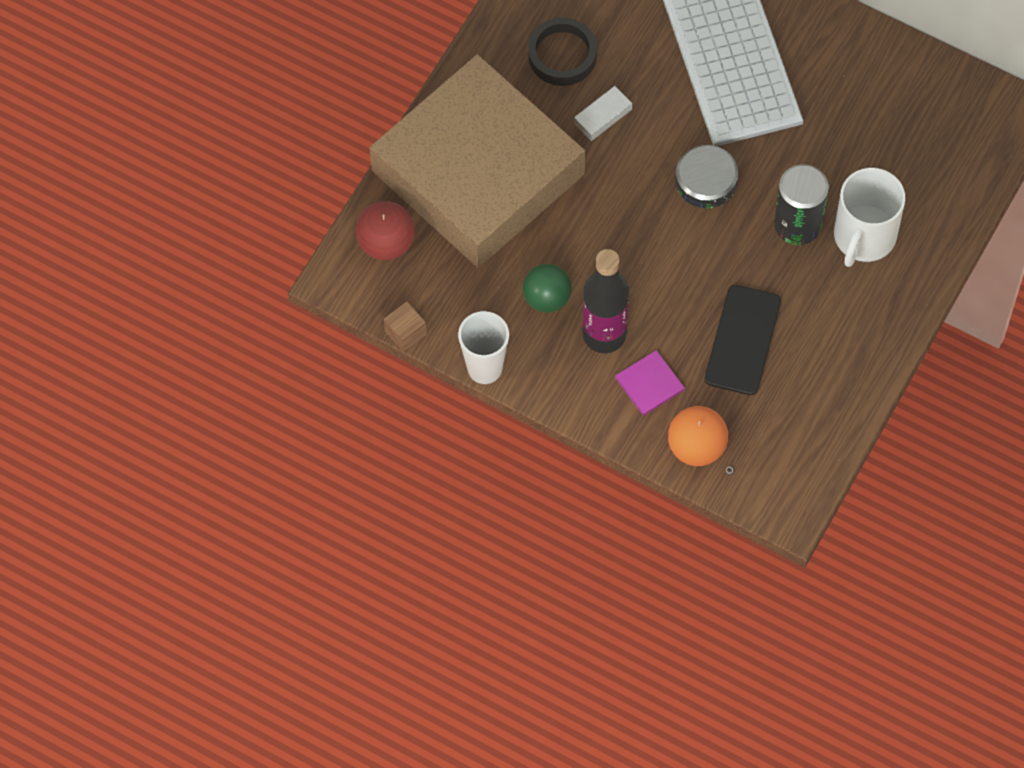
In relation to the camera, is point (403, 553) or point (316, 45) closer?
point (403, 553)

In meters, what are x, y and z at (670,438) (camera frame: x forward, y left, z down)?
(4.452, -0.210, 0.072)

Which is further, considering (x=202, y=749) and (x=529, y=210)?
(x=202, y=749)

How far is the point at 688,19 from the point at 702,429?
2.143 feet

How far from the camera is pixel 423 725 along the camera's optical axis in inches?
205.78

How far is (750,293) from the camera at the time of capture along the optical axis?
4.579 m

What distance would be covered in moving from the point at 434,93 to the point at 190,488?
3.378 feet

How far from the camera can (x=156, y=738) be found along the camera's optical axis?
5.222 meters

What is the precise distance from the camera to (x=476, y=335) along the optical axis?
4.504 metres

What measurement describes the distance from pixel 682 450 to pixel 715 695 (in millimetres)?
903

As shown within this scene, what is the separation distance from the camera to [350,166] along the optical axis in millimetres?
5618

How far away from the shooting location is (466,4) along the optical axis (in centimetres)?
574.0

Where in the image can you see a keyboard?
(734, 68)

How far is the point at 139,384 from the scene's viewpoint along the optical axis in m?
5.462

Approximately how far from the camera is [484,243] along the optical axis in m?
4.555

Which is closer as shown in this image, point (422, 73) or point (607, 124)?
point (607, 124)

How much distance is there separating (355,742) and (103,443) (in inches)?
25.73

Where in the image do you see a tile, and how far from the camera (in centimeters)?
(649,383), 452.7 centimeters

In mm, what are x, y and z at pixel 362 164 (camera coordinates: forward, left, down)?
(5619, 250, -367)
